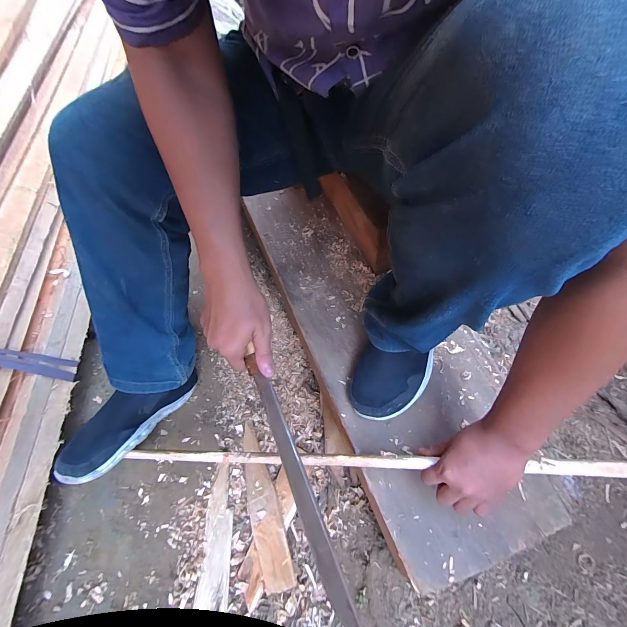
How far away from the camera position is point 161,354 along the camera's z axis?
0.49 m

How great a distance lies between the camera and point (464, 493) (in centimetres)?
33.7

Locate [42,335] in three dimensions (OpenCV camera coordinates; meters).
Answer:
(-0.437, 0.035, 0.473)

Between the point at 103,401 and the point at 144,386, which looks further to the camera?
the point at 103,401

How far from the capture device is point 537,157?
4.30 inches

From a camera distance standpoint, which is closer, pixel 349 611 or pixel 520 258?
pixel 520 258

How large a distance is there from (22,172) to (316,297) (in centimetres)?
55.1

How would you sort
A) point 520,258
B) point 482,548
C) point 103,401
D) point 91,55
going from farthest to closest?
point 91,55 → point 103,401 → point 482,548 → point 520,258

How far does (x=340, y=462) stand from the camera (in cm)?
40.2

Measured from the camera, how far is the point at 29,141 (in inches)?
20.76

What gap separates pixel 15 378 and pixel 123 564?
1.131ft

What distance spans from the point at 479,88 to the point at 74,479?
1.988ft

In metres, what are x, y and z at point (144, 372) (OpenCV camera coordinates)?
(-0.280, 0.097, 0.486)

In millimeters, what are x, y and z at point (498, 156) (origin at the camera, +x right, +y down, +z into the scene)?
(74, -63, 118)

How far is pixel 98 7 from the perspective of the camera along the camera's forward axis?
0.68 m

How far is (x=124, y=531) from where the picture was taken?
0.50m

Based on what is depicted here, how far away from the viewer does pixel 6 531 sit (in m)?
0.38

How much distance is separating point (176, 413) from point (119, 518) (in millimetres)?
185

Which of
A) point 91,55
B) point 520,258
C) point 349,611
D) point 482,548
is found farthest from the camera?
point 91,55

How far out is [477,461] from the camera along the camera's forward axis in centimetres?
33.7

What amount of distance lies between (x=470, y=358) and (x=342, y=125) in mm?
423

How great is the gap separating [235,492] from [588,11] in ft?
2.33
